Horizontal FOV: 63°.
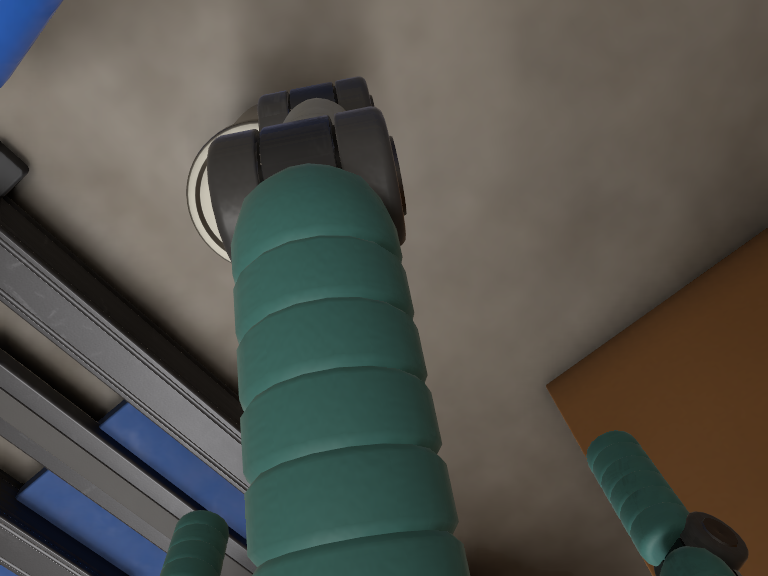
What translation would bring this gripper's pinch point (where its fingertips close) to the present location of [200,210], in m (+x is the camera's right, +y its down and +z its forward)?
(-0.100, -0.070, 0.167)

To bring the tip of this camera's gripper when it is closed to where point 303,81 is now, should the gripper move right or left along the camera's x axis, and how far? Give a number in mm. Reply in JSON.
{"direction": "left", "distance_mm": 56}

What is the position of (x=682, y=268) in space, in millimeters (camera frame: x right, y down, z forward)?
(241, -16, 508)

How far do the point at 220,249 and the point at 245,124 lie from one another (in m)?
0.070

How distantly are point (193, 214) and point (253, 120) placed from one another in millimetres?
61

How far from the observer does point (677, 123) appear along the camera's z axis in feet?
1.510

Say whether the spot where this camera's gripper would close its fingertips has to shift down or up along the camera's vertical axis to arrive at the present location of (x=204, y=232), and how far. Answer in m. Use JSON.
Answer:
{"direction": "up", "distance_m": 0.058}

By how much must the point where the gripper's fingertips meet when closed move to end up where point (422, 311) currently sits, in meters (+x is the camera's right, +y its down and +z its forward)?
(0.031, -0.009, 0.333)

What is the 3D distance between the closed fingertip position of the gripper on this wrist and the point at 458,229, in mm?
321

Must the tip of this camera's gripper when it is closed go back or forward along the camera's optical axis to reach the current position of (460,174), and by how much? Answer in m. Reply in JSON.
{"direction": "forward", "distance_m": 0.290}

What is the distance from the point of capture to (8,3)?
0.272 metres

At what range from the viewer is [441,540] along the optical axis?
0.043 m

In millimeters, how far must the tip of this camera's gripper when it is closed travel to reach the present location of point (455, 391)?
376

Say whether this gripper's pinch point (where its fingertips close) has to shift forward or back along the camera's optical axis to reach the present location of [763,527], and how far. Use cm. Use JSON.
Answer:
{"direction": "forward", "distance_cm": 16.2}

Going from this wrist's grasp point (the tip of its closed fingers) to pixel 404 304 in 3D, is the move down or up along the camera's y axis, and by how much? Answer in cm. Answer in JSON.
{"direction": "up", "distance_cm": 2.7}

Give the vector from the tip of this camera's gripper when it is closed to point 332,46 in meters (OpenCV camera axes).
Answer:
(-0.035, -0.191, 0.249)

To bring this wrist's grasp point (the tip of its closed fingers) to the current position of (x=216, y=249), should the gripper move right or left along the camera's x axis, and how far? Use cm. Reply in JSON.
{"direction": "left", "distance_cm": 9.3}

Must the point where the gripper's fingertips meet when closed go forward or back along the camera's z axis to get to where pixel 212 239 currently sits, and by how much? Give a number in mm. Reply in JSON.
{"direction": "forward", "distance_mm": 172}

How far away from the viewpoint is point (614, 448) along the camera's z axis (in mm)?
177
